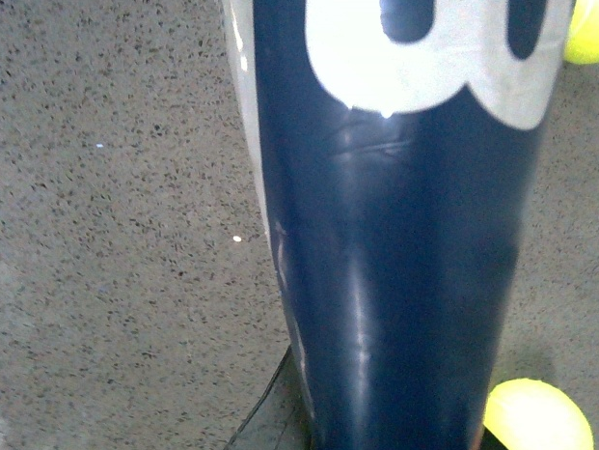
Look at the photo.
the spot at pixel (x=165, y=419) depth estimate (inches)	8.2
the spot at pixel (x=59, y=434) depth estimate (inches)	7.6
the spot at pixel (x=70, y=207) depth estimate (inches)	7.6
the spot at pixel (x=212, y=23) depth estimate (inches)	8.3
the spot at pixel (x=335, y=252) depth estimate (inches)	2.0
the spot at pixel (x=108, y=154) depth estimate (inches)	7.8
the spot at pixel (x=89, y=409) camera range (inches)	7.8
